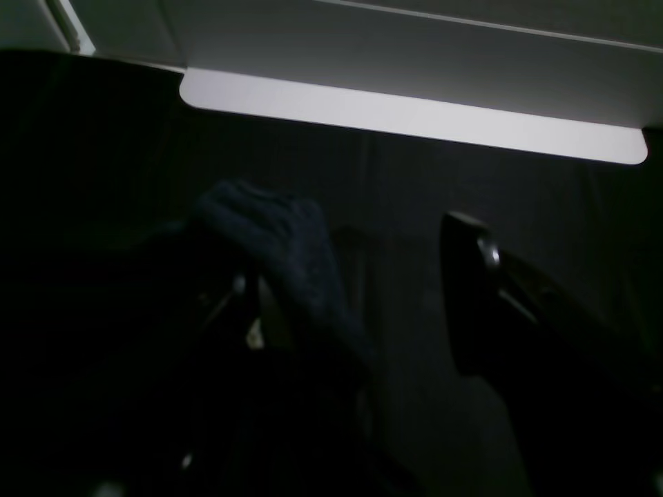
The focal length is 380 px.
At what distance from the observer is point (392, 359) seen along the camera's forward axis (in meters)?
0.318

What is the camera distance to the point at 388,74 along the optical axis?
0.413 metres

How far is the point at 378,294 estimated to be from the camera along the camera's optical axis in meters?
0.342

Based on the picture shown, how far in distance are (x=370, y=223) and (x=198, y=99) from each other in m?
0.233

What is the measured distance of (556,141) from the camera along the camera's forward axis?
0.420m

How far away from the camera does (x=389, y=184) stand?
1.283ft

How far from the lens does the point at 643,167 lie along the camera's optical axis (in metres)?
0.408

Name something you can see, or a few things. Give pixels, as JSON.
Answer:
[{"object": "shirt", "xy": [284, 241]}]

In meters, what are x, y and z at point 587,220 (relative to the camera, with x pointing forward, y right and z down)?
(0.378, 0.274, -0.030)

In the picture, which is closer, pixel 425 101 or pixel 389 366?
pixel 389 366

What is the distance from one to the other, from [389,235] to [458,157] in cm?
12.7

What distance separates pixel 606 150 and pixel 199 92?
1.552 feet

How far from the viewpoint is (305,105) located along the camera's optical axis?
0.429 m

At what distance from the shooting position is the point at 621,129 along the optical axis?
428 mm

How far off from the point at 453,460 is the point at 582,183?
323 mm

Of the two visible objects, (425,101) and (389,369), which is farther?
(425,101)

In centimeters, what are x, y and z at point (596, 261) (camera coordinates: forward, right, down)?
(35.7, 27.0, 1.4)
